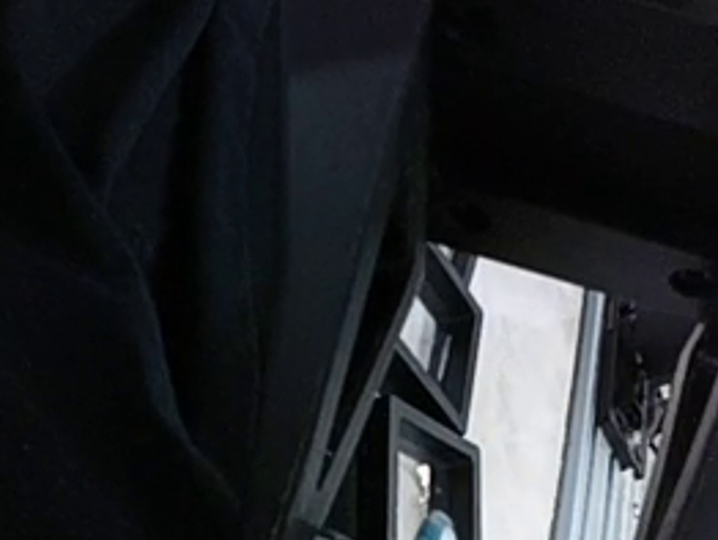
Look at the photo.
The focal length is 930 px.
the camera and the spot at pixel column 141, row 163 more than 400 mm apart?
no
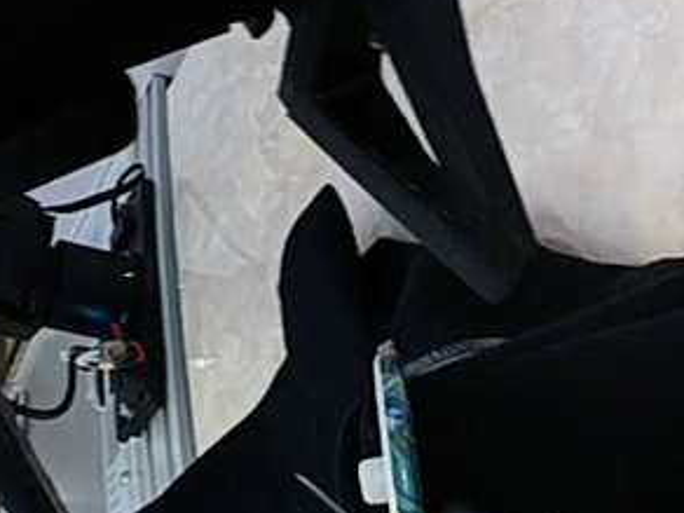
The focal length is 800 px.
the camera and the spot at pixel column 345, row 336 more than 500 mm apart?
no
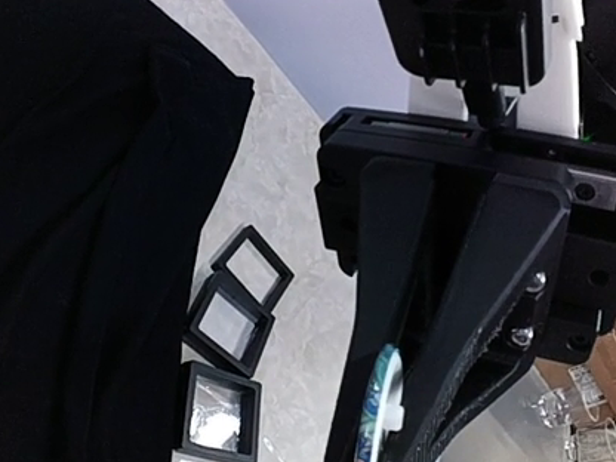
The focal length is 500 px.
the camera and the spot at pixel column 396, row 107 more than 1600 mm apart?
no
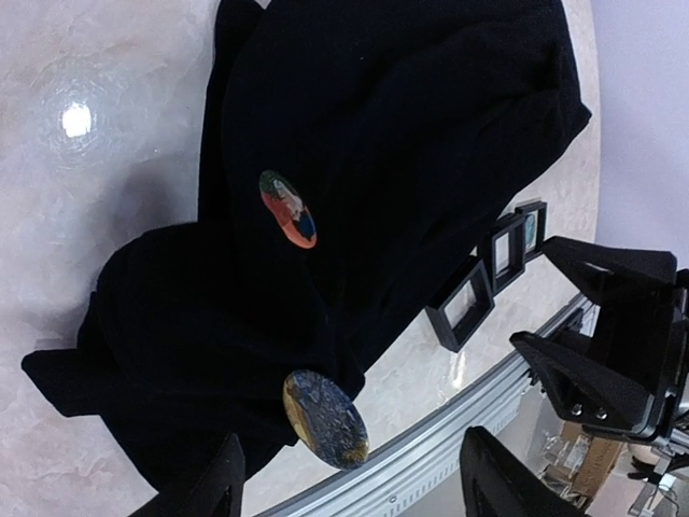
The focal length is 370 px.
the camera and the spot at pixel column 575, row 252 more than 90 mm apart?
yes
